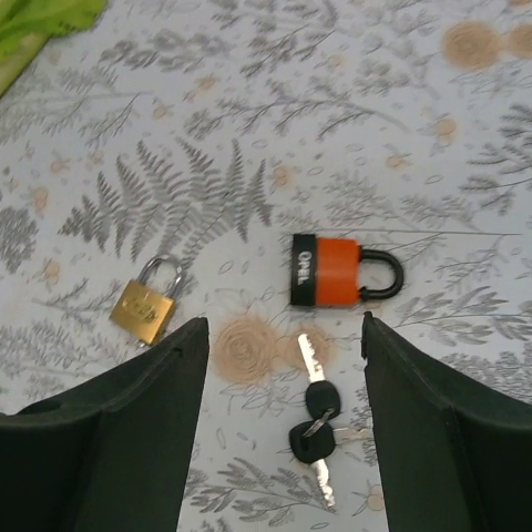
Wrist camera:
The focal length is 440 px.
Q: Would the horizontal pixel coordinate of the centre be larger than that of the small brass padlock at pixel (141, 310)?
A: yes
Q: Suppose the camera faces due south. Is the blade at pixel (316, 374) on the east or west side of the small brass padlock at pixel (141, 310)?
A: west
